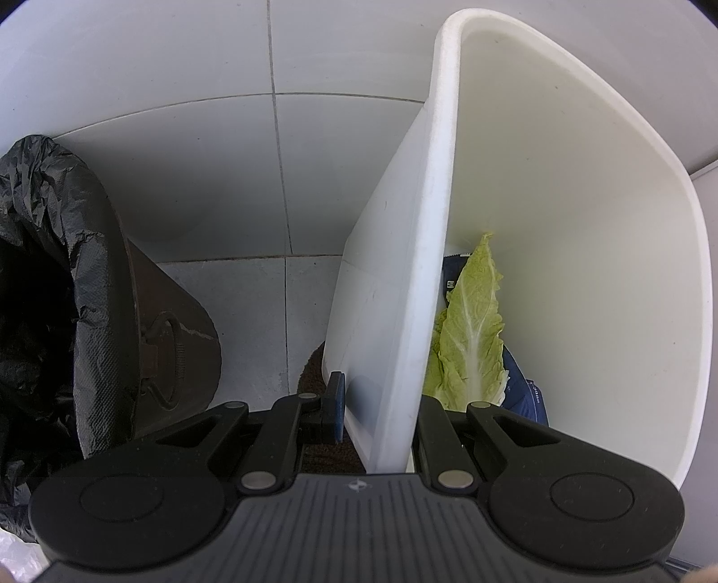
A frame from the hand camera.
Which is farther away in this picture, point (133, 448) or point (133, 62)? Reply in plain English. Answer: It's point (133, 62).
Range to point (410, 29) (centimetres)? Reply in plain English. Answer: Approximately 10.7 centimetres.
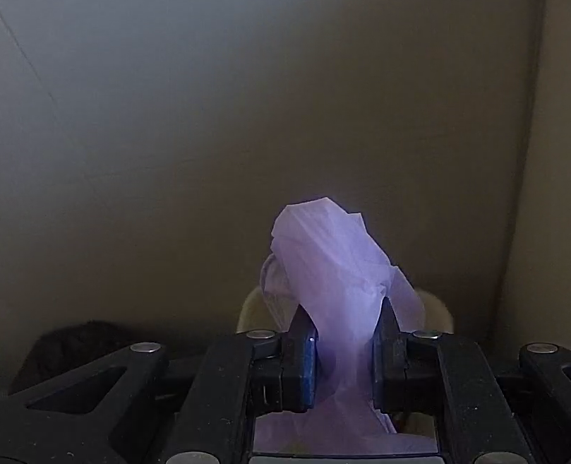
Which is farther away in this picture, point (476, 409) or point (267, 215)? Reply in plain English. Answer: It's point (267, 215).
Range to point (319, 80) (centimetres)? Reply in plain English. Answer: Approximately 35.8 centimetres.
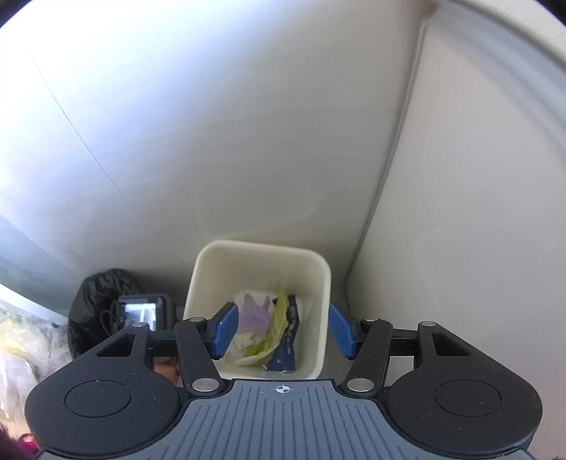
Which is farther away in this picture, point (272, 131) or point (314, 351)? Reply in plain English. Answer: It's point (314, 351).
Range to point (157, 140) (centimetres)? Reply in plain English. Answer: Approximately 26.0 centimetres.
